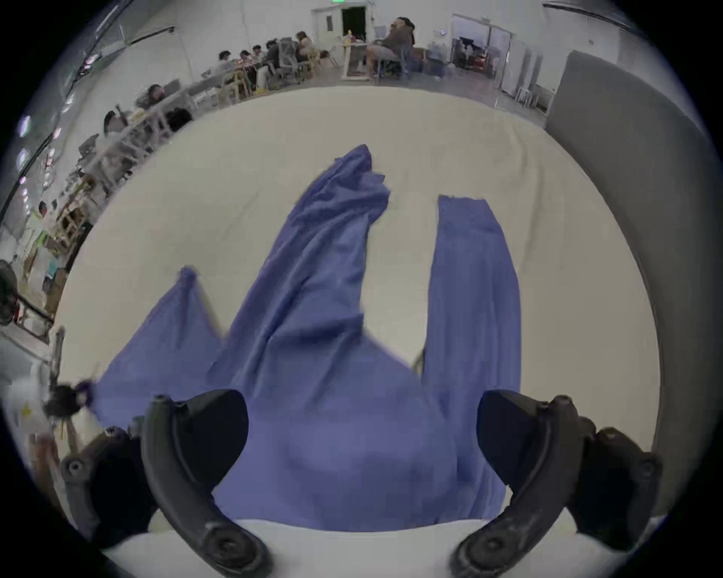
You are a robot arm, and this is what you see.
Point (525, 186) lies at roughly 28.8 centimeters from the camera.
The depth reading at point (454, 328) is 19.5 centimeters.
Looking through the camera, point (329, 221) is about 26.5 centimeters away.
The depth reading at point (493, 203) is 26.6 centimeters.
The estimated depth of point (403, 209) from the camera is 26.6 centimeters.
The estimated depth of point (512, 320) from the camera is 18.9 centimeters.
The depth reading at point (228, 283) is 23.6 centimeters.
